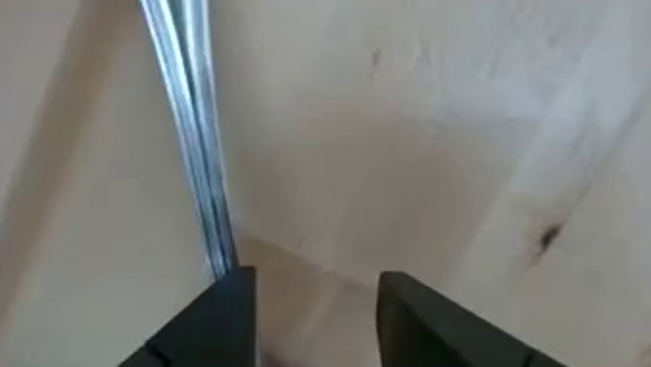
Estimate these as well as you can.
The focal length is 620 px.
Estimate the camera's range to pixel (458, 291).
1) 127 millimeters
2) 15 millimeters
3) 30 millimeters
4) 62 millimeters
1
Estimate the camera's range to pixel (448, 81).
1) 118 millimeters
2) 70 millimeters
1
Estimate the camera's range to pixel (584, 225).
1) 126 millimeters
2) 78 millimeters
1
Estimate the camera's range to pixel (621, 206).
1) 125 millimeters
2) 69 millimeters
1
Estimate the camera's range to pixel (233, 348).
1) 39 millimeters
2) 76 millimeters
2
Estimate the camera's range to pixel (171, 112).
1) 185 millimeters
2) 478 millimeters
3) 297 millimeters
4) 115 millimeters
4
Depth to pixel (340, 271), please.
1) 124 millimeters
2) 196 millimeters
1
